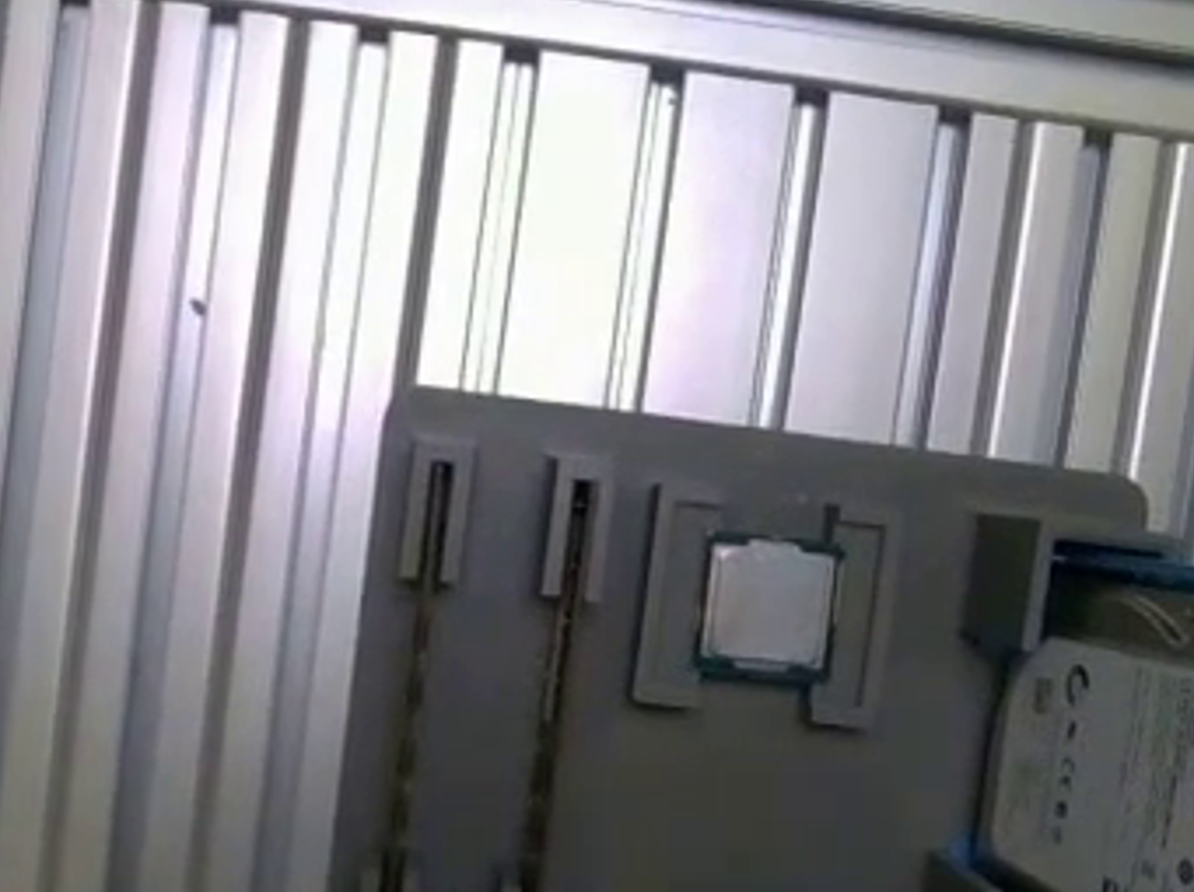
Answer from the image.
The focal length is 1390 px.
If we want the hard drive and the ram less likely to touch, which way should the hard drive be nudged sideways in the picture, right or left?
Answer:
right
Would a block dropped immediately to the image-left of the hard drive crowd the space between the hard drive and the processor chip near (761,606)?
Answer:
yes
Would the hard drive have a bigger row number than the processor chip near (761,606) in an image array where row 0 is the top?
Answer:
yes
